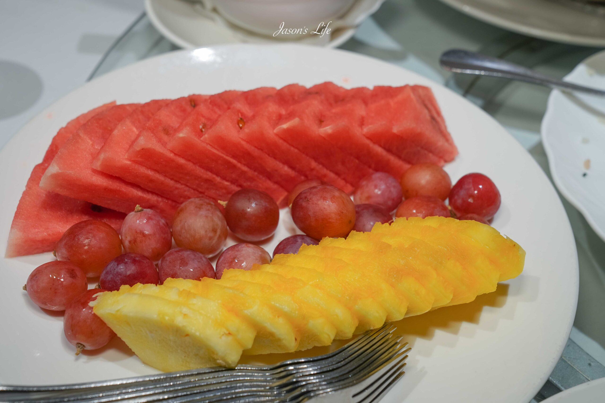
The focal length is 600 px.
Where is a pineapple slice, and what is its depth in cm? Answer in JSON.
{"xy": [167, 332], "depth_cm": 22.4}
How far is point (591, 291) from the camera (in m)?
0.298
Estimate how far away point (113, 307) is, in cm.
22.7
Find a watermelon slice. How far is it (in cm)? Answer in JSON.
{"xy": [202, 156], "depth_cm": 29.0}
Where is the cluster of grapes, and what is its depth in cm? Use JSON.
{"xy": [245, 225], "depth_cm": 28.2}
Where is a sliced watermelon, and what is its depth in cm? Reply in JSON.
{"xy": [51, 205], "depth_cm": 28.9}
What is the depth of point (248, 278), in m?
0.238
